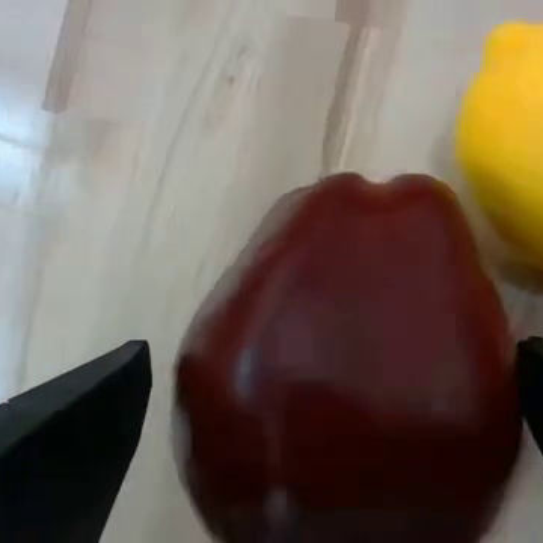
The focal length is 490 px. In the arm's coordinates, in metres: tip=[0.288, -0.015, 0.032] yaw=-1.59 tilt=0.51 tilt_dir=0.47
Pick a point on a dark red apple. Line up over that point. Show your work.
Dark red apple: pixel (349, 355)
Spot straight below the gripper: (336, 361)
Error right in the picture ≈ 0.006 m
Error up in the picture ≈ 0.003 m
Picture right, in the arm's axes = (cos(yaw), sin(yaw)) = (cos(-1.59), sin(-1.59)) = (-0.019, -1.000)
Picture up, in the arm's axes = (-sin(yaw), cos(yaw)) = (1.000, -0.019)
Move = error right × picture right + error up × picture up = 0.006 × (-0.019, -1.000) + 0.003 × (1.000, -0.019) = (0.003, -0.006) m
Goal = tip + move = (0.288, -0.015) + (0.003, -0.006) = (0.291, -0.021) m
Distance to move = √(0.003² + (-0.006)²) = 0.007 m
Lined up already (within 0.02 m)? 0.007 < 0.02, so yes
